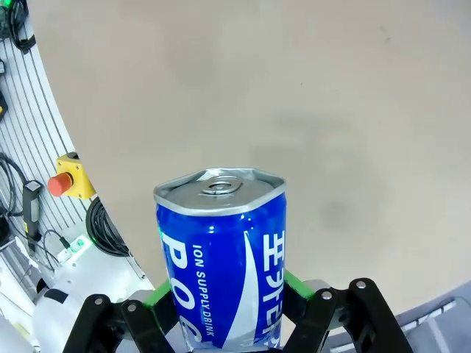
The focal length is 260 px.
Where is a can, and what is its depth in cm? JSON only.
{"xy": [221, 216], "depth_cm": 8.0}
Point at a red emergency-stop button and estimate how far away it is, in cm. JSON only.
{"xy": [59, 183], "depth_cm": 39.8}
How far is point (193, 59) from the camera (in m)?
0.265
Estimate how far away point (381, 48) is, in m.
0.233
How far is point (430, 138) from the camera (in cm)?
25.7
